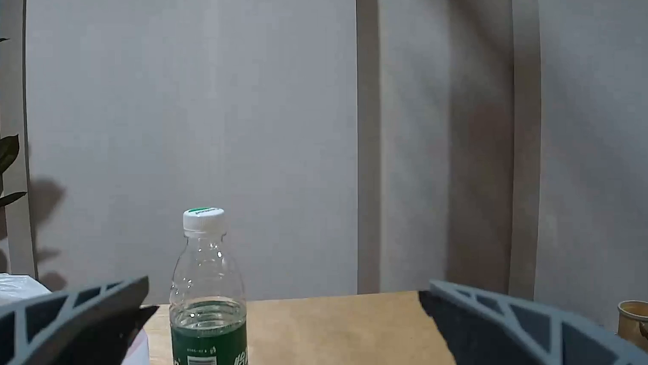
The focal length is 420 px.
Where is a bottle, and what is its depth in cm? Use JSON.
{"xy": [207, 283], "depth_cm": 31.4}
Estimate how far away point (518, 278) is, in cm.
183.3
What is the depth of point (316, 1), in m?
1.527
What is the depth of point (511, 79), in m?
1.863
